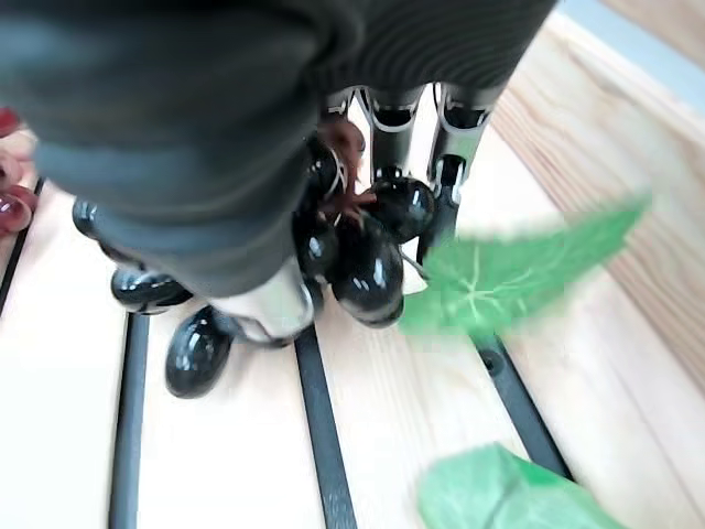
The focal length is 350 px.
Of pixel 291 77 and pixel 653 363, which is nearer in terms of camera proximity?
pixel 291 77

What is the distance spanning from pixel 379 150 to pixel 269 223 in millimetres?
83

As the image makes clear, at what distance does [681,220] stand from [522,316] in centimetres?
7.2

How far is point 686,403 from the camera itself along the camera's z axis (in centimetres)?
14.2

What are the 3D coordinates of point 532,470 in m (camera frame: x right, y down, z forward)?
(0.074, 0.072, 0.133)

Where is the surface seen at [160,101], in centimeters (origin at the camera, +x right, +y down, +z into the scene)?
(-2.3, -2.3, 4.6)

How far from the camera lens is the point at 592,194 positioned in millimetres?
182

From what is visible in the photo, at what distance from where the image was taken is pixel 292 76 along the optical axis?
54mm

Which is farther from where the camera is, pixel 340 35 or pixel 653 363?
pixel 653 363

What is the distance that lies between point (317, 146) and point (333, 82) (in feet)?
0.15

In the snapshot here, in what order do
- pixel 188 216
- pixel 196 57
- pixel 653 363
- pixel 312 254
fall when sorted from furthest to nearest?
pixel 653 363, pixel 312 254, pixel 188 216, pixel 196 57

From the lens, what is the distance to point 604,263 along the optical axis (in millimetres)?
176

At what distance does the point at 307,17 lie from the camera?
0.05m

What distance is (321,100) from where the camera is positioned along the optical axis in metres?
0.07

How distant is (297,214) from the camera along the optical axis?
103mm

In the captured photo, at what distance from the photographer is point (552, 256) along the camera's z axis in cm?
17.5
